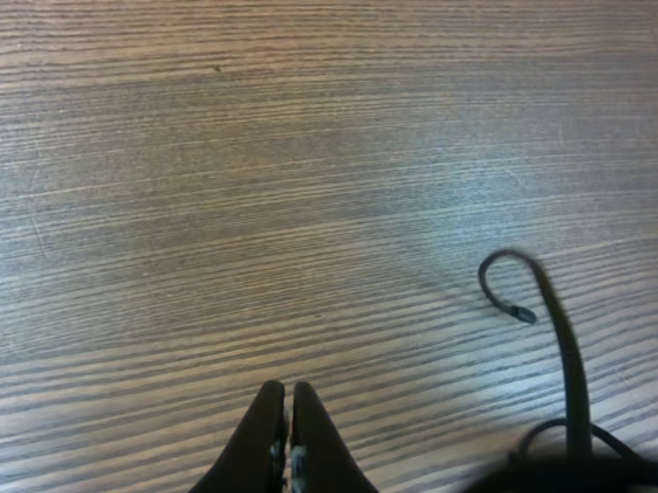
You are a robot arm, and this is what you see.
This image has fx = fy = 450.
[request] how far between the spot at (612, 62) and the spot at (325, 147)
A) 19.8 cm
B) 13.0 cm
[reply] A
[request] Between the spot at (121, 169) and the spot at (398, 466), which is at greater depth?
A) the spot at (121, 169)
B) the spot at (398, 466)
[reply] B
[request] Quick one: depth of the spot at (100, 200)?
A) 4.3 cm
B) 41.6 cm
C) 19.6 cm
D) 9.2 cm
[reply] C
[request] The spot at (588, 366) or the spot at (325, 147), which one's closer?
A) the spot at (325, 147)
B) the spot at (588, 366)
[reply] A
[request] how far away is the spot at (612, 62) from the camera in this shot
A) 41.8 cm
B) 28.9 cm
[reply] B
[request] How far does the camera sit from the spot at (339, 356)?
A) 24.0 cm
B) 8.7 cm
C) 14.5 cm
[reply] A
